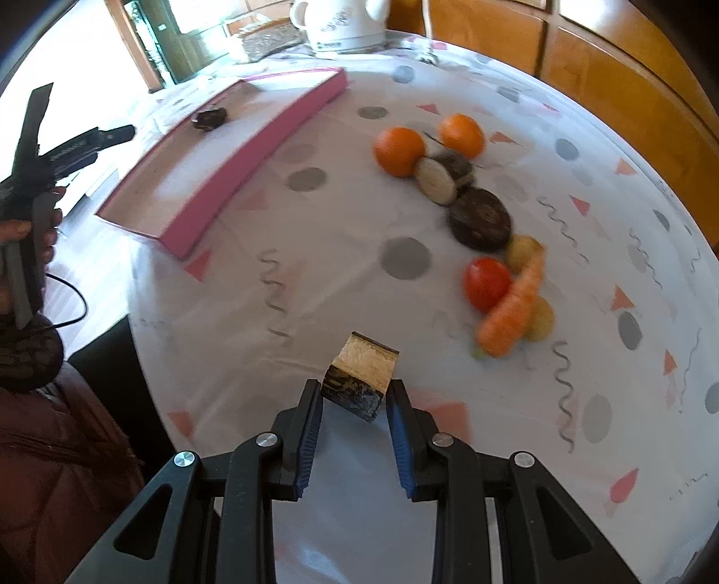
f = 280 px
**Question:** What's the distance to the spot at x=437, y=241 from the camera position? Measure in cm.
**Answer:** 16.6 centimeters

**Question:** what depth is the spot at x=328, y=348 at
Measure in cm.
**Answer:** 14.5 centimeters

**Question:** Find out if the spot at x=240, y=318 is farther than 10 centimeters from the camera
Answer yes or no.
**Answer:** Yes

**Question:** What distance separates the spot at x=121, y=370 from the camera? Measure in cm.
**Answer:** 15.5 centimeters

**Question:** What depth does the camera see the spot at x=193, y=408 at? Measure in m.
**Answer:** 0.139 meters

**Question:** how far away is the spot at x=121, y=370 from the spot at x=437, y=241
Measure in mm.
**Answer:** 250 millimeters

